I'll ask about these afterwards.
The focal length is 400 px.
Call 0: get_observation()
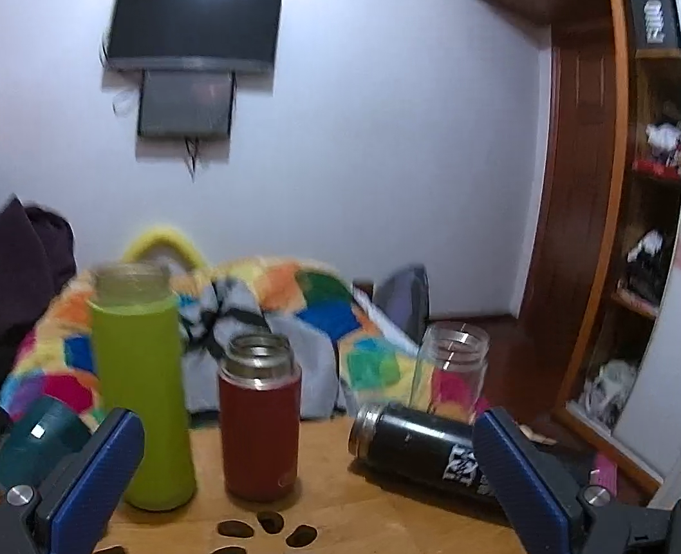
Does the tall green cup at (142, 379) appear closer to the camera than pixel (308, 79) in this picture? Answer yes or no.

yes

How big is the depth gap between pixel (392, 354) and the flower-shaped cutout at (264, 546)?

by 49.8 centimetres

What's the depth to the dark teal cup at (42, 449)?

Looks like 20.1 centimetres.

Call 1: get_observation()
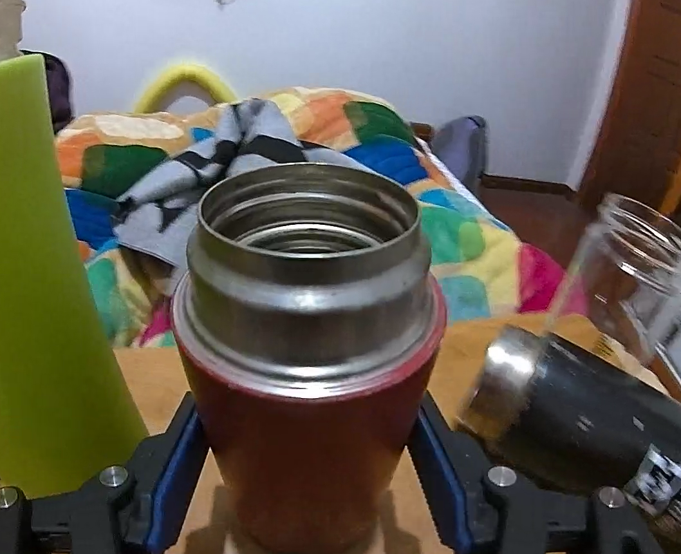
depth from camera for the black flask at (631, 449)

11.6 centimetres from the camera.

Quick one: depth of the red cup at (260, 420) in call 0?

About 24.7 centimetres.

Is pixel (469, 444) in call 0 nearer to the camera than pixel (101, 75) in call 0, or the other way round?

Pixel (469, 444) in call 0 is closest.

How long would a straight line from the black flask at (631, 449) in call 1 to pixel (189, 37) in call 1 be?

Just about 162.1 centimetres.

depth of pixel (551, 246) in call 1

About 166.2 centimetres.

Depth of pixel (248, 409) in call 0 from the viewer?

It's about 24.5 centimetres away.

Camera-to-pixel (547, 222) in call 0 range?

Somewhere near 225.1 centimetres.

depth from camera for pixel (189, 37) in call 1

It's 122.0 centimetres away.

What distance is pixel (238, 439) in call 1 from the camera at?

The camera is 7.6 centimetres from pixel (238, 439) in call 1.

